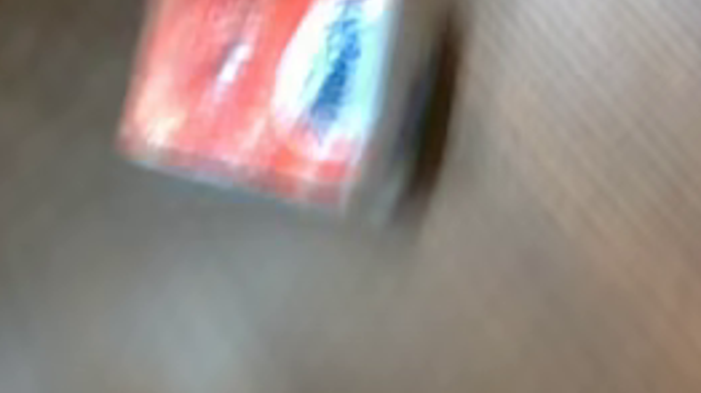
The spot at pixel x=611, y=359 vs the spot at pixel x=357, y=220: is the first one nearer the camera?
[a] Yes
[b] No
[a] Yes
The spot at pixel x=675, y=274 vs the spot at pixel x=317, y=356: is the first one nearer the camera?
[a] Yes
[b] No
[a] Yes
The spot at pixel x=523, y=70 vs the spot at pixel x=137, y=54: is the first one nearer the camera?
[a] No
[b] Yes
[b] Yes
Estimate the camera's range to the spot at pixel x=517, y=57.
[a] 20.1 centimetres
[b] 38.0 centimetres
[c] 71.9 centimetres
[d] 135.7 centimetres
[a] 20.1 centimetres
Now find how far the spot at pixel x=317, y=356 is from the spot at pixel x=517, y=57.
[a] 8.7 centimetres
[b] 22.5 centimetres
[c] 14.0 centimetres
[a] 8.7 centimetres
